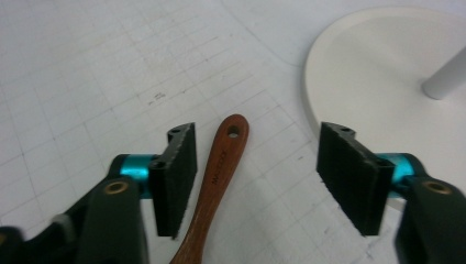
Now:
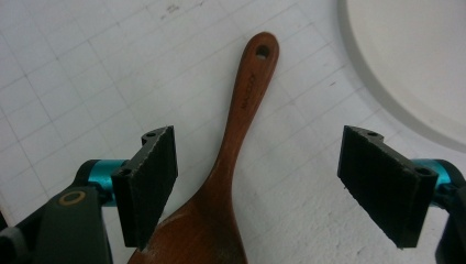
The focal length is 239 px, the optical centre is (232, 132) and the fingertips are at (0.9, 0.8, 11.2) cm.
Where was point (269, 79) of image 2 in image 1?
[240, 155]
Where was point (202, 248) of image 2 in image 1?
out of view
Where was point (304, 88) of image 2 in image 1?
[274, 162]
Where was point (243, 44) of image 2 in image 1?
[217, 125]
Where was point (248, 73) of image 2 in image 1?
[220, 150]
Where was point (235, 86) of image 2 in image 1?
[208, 163]
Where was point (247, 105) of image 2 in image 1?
[218, 179]
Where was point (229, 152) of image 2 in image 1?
[199, 226]
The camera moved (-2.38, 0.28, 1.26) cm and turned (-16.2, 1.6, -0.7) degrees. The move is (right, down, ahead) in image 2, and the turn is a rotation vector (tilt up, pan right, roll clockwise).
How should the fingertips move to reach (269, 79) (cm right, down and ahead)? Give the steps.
Match in image 1: (240, 155)
Lens distortion: small
Without the rotation = (240, 155) rotated by (16.2, -1.6, 0.7) degrees = (233, 87)
Shift in x = 233 − 269 = -36 px
Pixels from centre = 233 − 232 = 1 px
Depth = (focal length × move right − pixels from centre × move ahead) / shift = (239 × (-2.38) − 1 × 1.26) / (-36) = (-568.82 − 1.26) / (-36) = -570.08 / (-36) = 15.8 cm
Right of the camera = (x − centre x) × depth / focal length = (269 − 232) × 15.8 / 239 = 2.4 cm
Down from the camera = (y − centre y) × depth / focal length = (79 − 132) × 15.8 / 239 = -3.5 cm
From the fingertips = (right, down, depth) − fingertips = (2.4, -3.5, 15.8) − (0.9, 0.8, 11.2) = (1.5, -4.3, 4.6) cm
Between the fingers? no
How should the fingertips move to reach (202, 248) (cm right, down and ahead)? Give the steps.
Match in image 1: out of view, so can't triangulate
Depth by eye ≈ 13.9 cm
Right of the camera = (x − centre x) × depth / focal length = (202 − 232) × 13.9 / 239 = -1.7 cm
Down from the camera = (y − centre y) × depth / focal length = (248 − 132) × 13.9 / 239 = 6.7 cm
From the fingertips = (right, down, depth) − fingertips = (-1.7, 6.7, 13.9) − (0.9, 0.8, 11.2) = (-2.6, 5.9, 2.7) cm
Between the fingers? no
